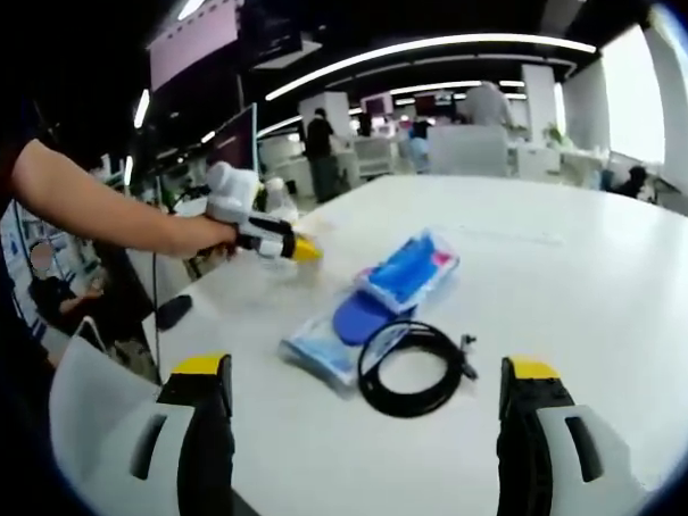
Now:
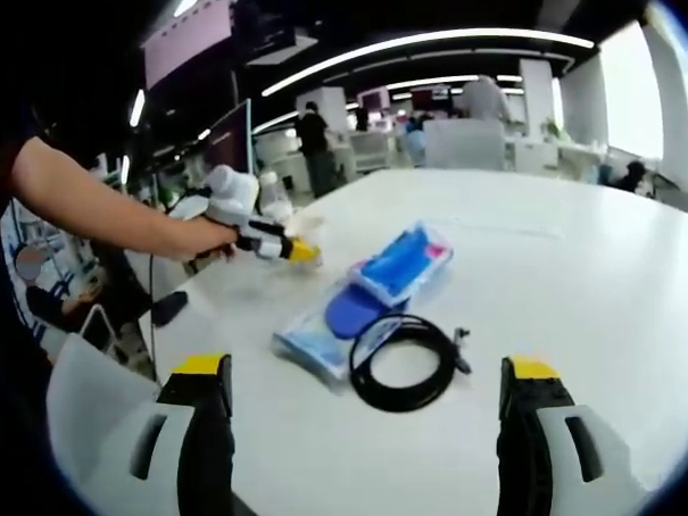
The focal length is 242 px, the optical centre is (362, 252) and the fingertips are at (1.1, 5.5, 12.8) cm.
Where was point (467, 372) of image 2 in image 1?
[474, 378]
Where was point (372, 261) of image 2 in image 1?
[379, 268]
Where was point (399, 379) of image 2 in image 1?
[407, 385]
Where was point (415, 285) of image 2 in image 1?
[422, 293]
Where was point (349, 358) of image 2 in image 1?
[358, 365]
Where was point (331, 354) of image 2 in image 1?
[340, 360]
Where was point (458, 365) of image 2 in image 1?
[464, 371]
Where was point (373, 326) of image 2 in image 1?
[381, 333]
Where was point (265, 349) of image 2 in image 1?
[272, 355]
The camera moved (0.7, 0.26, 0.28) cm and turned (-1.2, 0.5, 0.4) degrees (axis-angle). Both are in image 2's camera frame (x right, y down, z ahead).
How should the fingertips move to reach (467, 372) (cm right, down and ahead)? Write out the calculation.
Same point in image 1: (474, 378)
Lens distortion: too large to triangulate
Estimated depth ~ 18.6 cm
Right of the camera ~ 9.6 cm
Down from the camera ~ 10.9 cm
Offset = (right, down, depth) - fingertips = (9.6, 10.9, 18.6) - (1.1, 5.5, 12.8) = (8.5, 5.4, 5.8) cm
Would closing now pinch that exact spot? no
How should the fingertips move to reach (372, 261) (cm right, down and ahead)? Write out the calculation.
Same point in image 1: (379, 268)
Lens distortion: small
Corrected for the turn = (379, 268) rotated by (1.2, -0.5, -0.4) degrees = (377, 263)
Parallax in x = 377 - 372 = 5 px, too small to triangulate
Estimated depth ~ 33.3 cm
Right of the camera = (x - centre x) * depth / focal length = (372 - 362) * 33.3 / 242 = 1.4 cm
Down from the camera = (y - centre y) * depth / focal length = (261 - 252) * 33.3 / 242 = 1.2 cm
Offset = (right, down, depth) - fingertips = (1.4, 1.2, 33.3) - (1.1, 5.5, 12.8) = (0.3, -4.3, 20.5) cm
Would closing now pinch that exact spot? no
